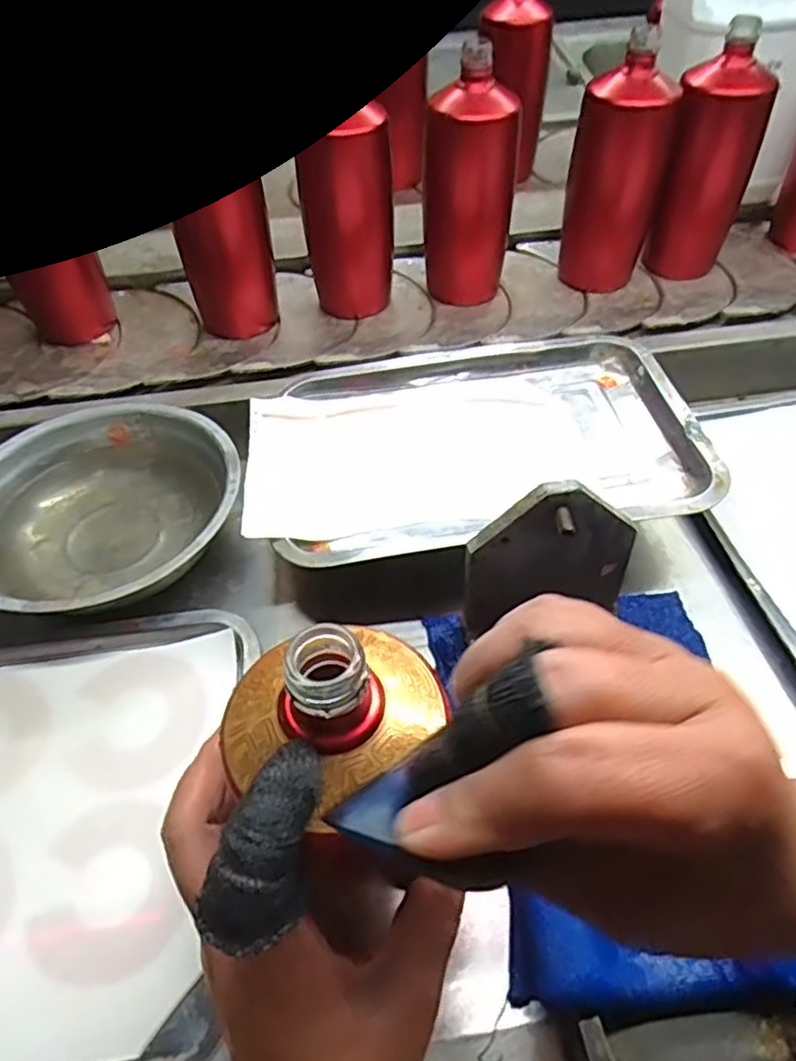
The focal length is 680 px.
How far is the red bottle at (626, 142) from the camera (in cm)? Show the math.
Endpoints: (646, 23), (590, 294)
Actual size ≈ 25.8 cm
Size in the image = sqrt((646 - 590)^2 + (294 - 23)^2) = 277 px
Depth = focal length * actual size / size in the image = 680 * 25.8 / 277 = 63.3 cm
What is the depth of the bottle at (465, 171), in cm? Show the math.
Endpoints: (478, 37), (460, 307)
Actual size ≈ 24.7 cm
Size in the image = sqrt((478 - 460)^2 + (307 - 37)^2) = 271 px
Depth = focal length * actual size / size in the image = 680 * 24.7 / 271 = 62.0 cm
